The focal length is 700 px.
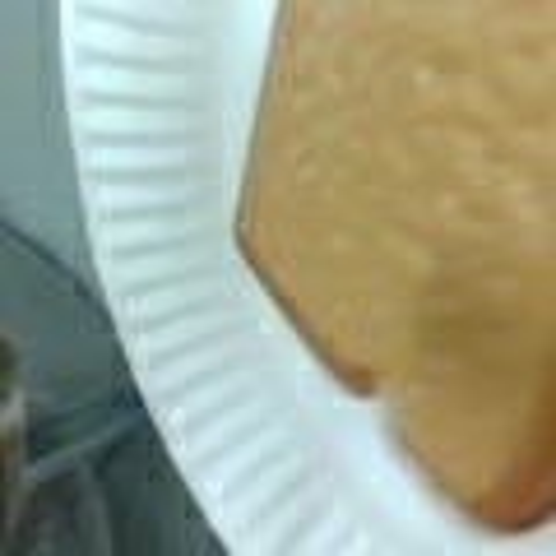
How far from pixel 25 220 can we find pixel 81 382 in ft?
0.189

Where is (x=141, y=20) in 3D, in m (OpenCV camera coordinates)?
(-0.033, -0.058, 0.148)

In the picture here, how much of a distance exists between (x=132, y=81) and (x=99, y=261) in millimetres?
44

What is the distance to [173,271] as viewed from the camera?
16.5cm

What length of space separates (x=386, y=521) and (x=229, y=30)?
106 millimetres

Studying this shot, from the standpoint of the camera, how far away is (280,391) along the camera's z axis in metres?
0.159

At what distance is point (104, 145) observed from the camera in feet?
0.531

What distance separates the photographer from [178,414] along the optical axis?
0.555 ft

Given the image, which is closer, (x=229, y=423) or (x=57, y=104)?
(x=229, y=423)

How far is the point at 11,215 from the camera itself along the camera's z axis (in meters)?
0.239

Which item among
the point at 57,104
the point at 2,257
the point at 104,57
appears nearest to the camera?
the point at 104,57

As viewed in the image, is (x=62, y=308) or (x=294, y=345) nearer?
(x=294, y=345)

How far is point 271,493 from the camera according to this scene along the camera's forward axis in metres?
0.158

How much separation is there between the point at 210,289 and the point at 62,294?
0.280 feet

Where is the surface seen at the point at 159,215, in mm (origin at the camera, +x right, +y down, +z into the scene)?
(-33, -20, 163)

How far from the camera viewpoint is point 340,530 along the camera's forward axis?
15.1cm

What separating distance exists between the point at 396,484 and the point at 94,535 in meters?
0.120

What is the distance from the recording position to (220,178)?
15.8 centimetres

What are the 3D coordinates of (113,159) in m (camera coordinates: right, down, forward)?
(-0.043, -0.032, 0.162)

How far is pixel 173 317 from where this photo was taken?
0.167 m

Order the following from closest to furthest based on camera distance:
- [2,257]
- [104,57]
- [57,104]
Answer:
1. [104,57]
2. [57,104]
3. [2,257]

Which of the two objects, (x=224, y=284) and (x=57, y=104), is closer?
(x=224, y=284)

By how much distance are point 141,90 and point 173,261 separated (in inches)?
1.52
